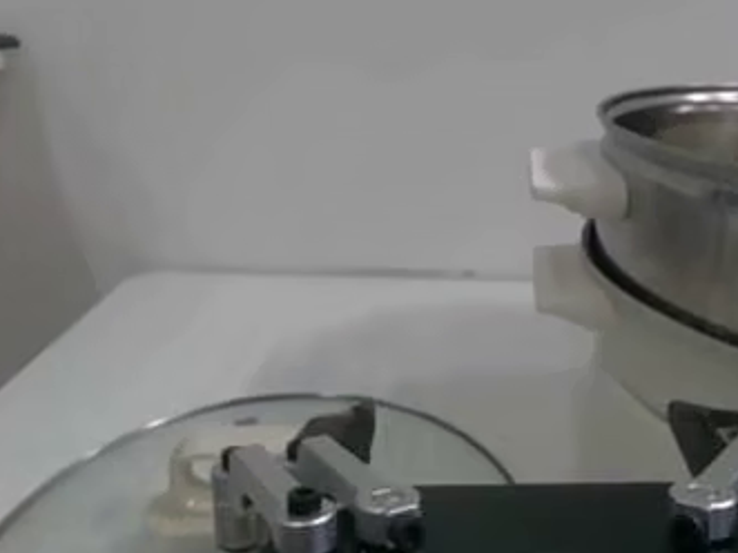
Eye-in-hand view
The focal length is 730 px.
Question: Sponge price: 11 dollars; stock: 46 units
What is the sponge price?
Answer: 11 dollars.

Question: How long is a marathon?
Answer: A marathon is about 42.2 kilometres long.

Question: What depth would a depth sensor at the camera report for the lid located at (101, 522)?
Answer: 43.1 centimetres

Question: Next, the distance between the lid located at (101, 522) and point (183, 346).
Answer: 20.4 centimetres

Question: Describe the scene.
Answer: A metal pot with pale handles stands on a smooth white surface against a plain light wall. A round glass lid with a pale handle lies in the foreground. Parts of a metal and black gripper show along the bottom edge.

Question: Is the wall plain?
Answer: Yes, the wall behind the surface is plain and light grey.

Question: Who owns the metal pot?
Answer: Can't tell from the photo.

